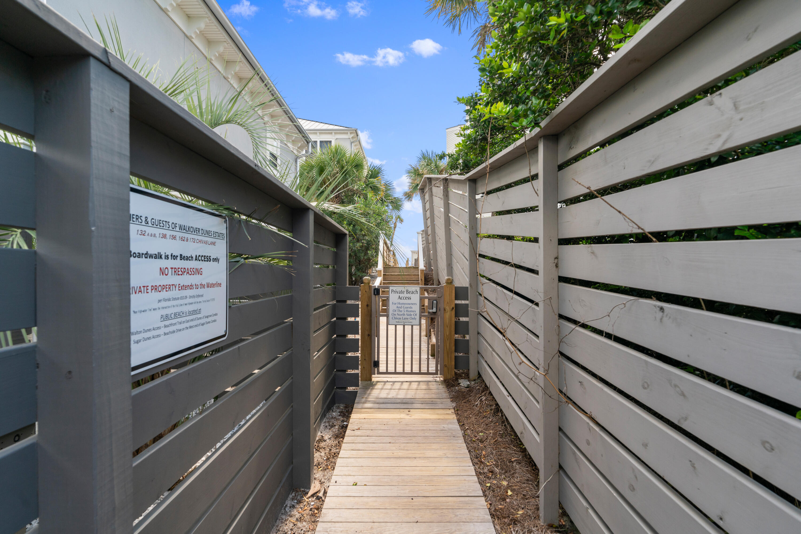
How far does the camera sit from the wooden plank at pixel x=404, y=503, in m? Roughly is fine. 2.93 m.
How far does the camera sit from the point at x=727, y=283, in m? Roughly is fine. 1.66 m.
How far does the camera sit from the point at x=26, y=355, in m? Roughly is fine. 1.33 m.
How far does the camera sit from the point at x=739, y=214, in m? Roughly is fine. 1.63 m.
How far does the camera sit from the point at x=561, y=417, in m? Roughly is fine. 2.62 m.
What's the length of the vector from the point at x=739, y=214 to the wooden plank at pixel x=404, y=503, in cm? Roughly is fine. 248 cm.
